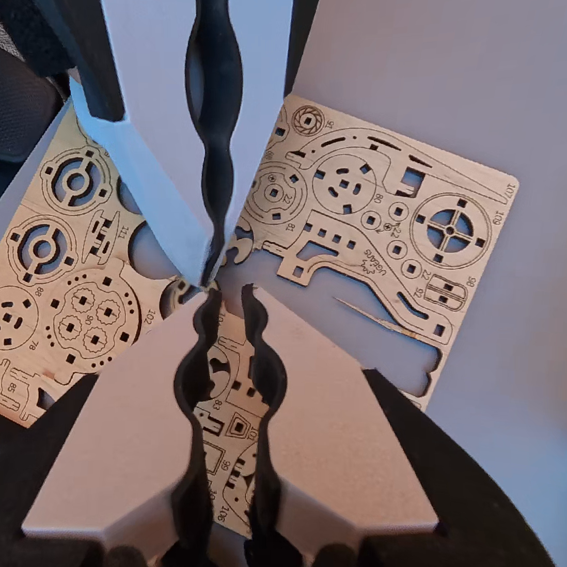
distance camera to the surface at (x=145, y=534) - 6.1 cm.
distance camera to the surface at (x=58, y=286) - 16.0 cm.
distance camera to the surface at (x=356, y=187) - 17.7 cm.
